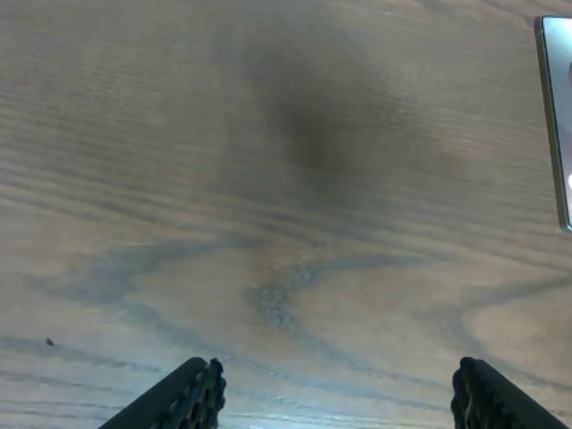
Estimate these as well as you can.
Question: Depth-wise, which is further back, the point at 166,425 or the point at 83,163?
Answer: point at 83,163

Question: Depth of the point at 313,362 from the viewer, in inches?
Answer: 10

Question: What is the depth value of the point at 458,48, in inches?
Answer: 12

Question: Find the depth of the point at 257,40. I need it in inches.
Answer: 12

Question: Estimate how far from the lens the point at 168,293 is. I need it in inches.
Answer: 10

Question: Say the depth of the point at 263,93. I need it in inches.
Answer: 11

